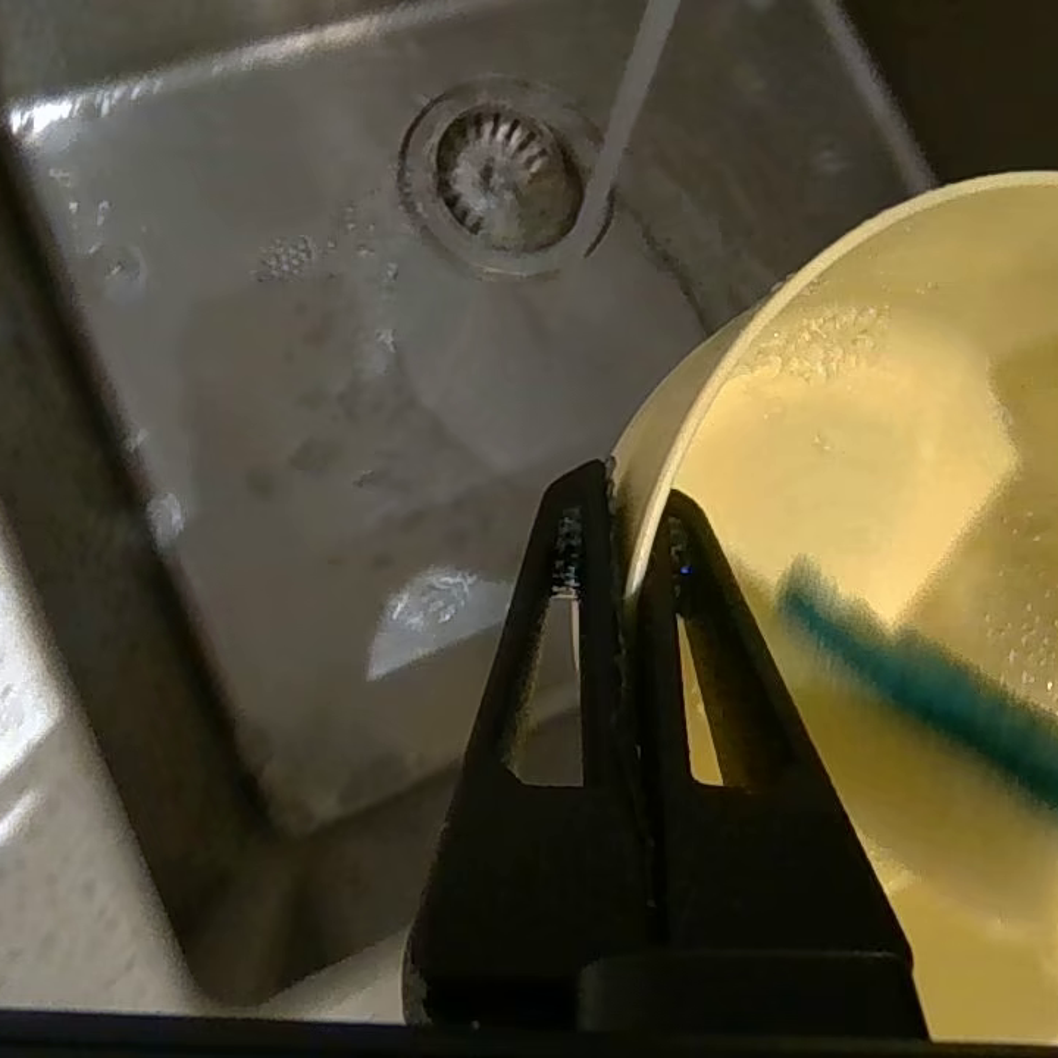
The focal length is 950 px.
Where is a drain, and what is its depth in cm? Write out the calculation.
Position in the image: (498, 144)
Edges: (401, 189), (587, 169)
Size in the image = √((587 − 401)² + (189 − 169)²) = 187 px
Actual size ≈ 10.5 cm
Distance from the camera = focal length × actual size / size in the image = 950 × 10.5 / 187 = 53.3 cm
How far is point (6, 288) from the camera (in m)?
0.37
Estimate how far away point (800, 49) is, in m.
0.55
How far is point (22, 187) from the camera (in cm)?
46.3
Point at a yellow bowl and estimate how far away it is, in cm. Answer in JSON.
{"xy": [1008, 420], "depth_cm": 17.1}
